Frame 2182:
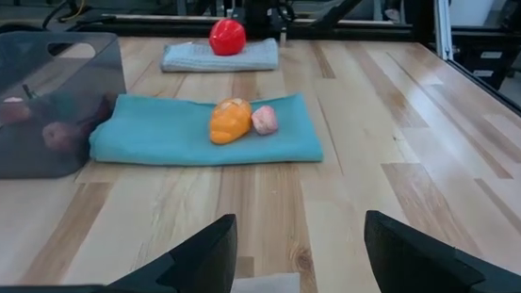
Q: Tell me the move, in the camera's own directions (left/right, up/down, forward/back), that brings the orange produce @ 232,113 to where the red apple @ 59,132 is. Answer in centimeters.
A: left: 14.7, then down: 2.7, then back: 5.6
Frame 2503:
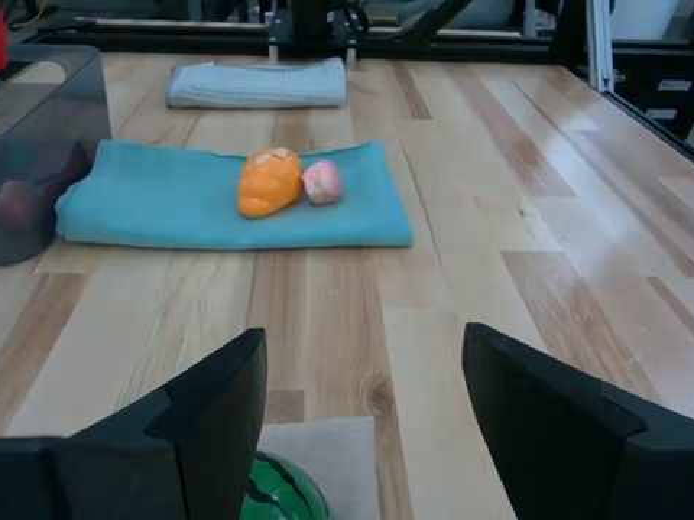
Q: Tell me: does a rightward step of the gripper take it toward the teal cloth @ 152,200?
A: No.
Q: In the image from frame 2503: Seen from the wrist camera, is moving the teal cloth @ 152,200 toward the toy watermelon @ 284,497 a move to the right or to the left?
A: right
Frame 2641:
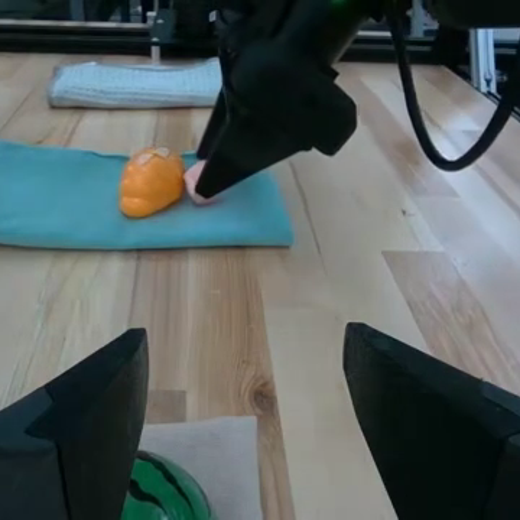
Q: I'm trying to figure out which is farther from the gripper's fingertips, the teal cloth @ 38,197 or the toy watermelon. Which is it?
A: teal cloth
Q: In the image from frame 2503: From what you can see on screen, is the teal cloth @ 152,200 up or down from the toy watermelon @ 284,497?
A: up
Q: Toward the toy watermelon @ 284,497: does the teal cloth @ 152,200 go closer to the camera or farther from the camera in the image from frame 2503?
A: closer
